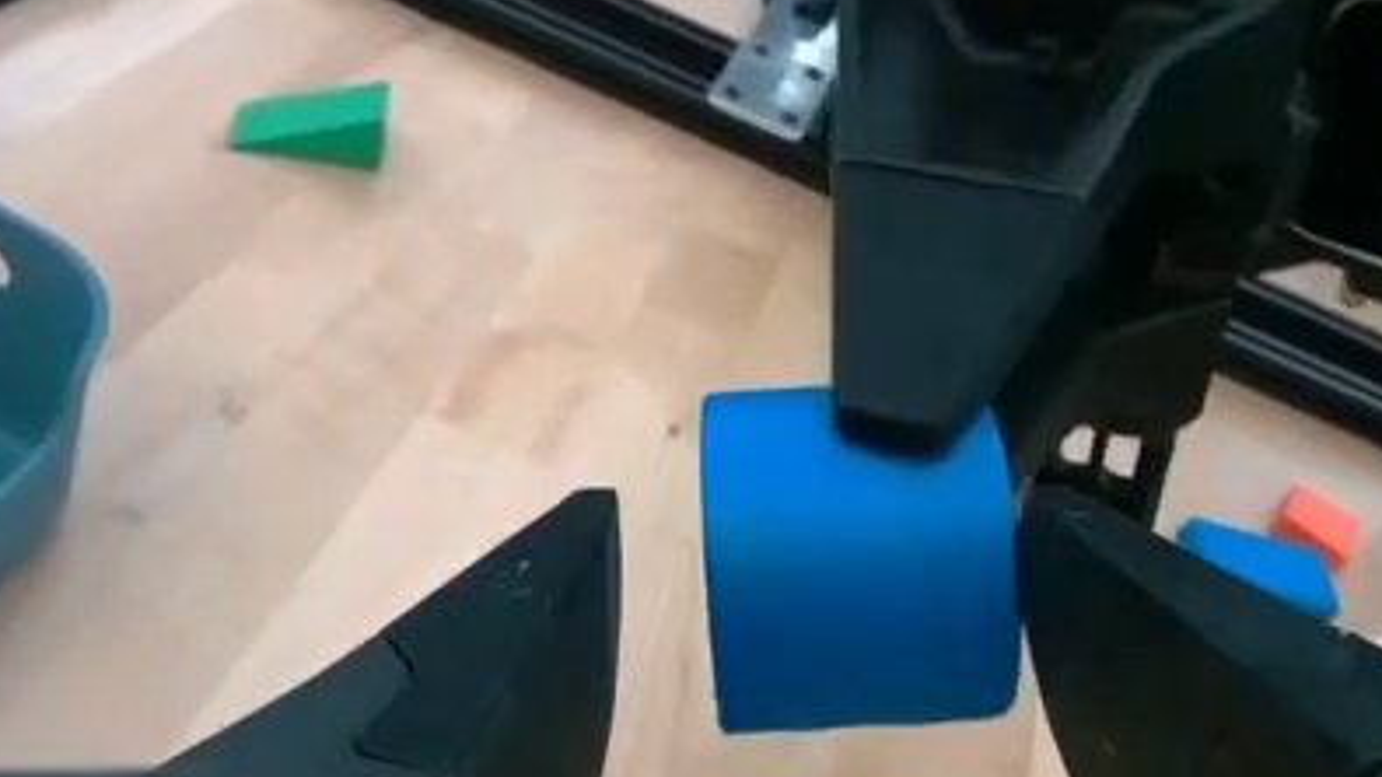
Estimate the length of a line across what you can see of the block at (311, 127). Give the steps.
Actual span ≈ 6.2 cm
Edges: (232, 127), (386, 127)
Span in the image = 386 - 232 = 154 px
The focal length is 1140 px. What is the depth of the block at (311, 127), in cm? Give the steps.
Depth = focal length × actual span / span in the image = 1140 × 6.2 / 154 = 45.9 cm
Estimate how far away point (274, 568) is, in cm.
33.4
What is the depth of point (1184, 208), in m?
0.17
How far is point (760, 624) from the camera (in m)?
0.11
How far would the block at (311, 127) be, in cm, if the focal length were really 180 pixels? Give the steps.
Depth = focal length × actual span / span in the image = 180 × 6.2 / 154 = 7.2 cm
